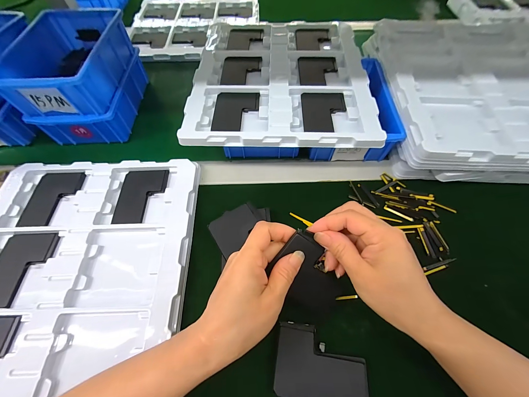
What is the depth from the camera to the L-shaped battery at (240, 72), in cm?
40.1
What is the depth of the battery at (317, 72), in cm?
39.6
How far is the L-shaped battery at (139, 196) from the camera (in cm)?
33.8
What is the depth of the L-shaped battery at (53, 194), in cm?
34.0
